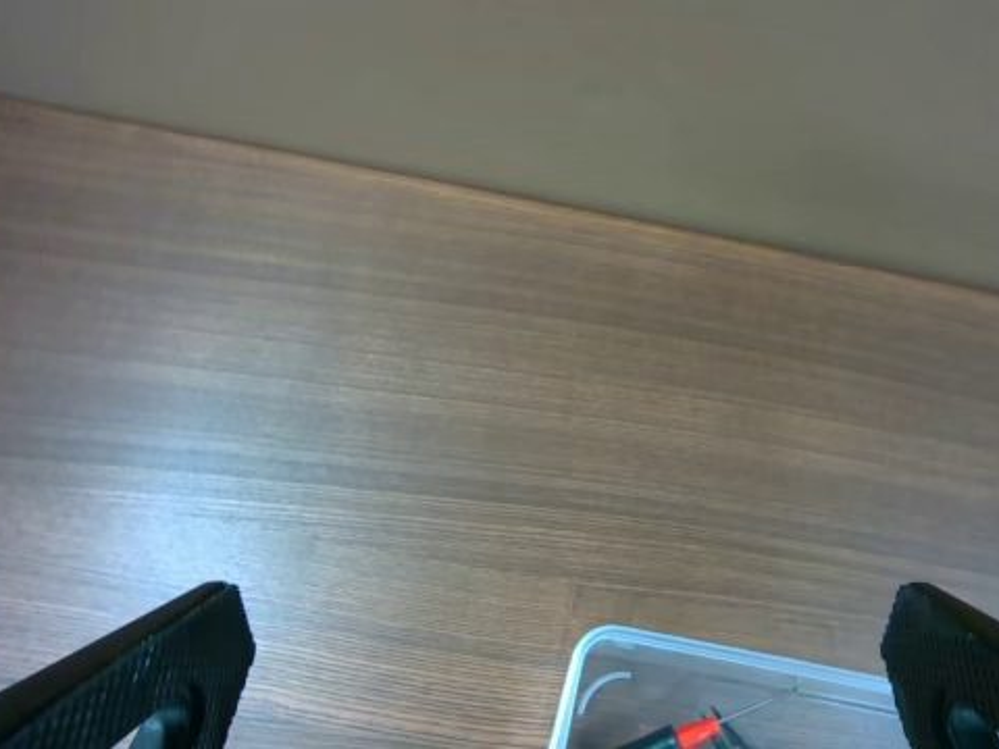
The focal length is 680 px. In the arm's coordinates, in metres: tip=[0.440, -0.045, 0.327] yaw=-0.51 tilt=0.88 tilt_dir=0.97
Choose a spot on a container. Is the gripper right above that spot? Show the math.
Container: pixel (648, 679)
Spot straight below the gripper: (506, 659)
Error right in the image ≈ 0.086 m
Error up in the image ≈ -0.010 m
Image right, in the arm's axes = (cos(yaw), sin(yaw)) = (cos(-0.51), sin(-0.51)) = (0.873, -0.488)
Image up, in the arm's axes = (-sin(yaw), cos(yaw)) = (0.488, 0.873)
Move = error right × image right + error up × image up = 0.086 × (0.873, -0.488) + (-0.010) × (0.488, 0.873) = (0.070, -0.051) m
Target = tip + move = (0.440, -0.045) + (0.070, -0.051) = (0.510, -0.096) m
Distance to move = √(0.070² + (-0.051)²) = 0.087 m
Lined up (within 0.02 m)? 0.087 ≥ 0.02, so no
